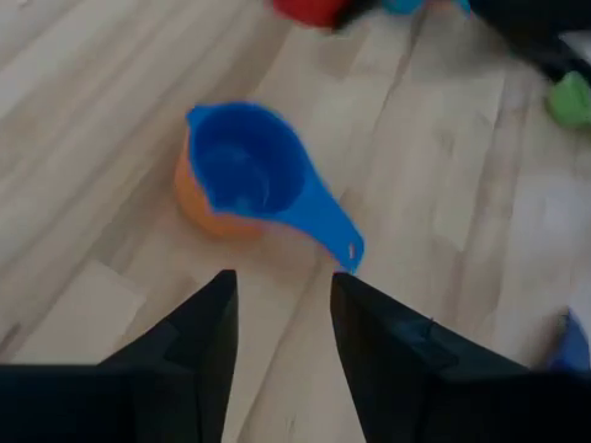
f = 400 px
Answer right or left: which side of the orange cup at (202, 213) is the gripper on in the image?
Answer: right
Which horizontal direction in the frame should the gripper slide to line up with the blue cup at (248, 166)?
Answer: left
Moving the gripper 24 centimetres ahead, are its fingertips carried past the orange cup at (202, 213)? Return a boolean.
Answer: true
